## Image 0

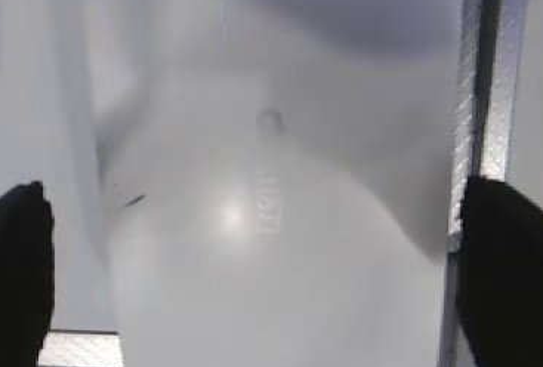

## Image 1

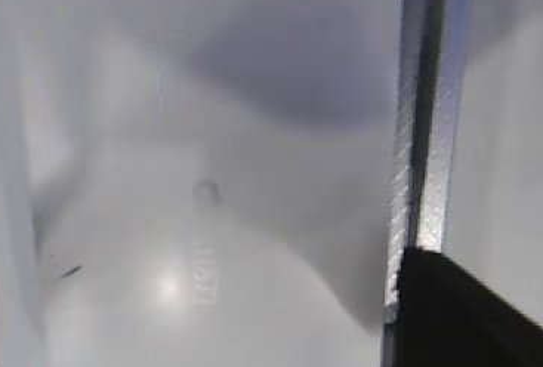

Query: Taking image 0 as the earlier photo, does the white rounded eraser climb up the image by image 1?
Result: no
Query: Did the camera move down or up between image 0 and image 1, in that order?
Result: up
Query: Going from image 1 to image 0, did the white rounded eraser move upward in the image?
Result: yes
